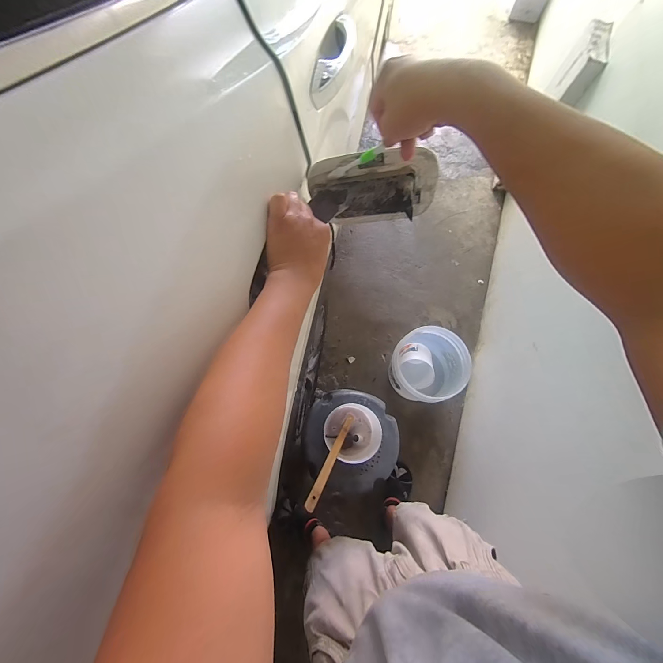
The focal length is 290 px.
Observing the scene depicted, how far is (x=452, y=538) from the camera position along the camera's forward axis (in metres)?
0.597

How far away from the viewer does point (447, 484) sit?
51.39 inches

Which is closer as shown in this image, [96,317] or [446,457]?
[96,317]

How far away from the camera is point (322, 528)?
1.153m

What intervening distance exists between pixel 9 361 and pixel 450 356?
136.9 centimetres

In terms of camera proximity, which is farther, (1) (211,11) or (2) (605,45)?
(2) (605,45)

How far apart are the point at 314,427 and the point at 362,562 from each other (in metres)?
0.382

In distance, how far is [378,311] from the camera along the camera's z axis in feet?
5.149

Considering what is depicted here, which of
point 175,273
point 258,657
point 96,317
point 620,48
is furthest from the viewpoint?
point 620,48

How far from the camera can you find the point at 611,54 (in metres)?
1.181

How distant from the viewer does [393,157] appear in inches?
16.28

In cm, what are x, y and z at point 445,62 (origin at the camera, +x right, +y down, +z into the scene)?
(9.4, -22.2, 23.7)

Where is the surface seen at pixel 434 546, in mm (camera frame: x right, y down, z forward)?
(212, 443, 592)

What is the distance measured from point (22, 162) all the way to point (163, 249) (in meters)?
0.103

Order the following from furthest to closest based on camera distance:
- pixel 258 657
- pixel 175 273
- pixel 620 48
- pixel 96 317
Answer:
pixel 620 48, pixel 175 273, pixel 96 317, pixel 258 657

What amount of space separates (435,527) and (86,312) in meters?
0.754

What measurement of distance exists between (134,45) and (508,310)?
1.402 meters

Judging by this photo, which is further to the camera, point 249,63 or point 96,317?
point 249,63

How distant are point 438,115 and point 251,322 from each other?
0.265 meters

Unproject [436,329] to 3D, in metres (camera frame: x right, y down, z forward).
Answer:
(0.455, -0.009, 1.240)

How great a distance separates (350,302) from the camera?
5.167ft

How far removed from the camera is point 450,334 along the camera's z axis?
4.019 feet

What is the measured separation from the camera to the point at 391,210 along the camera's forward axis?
0.490m
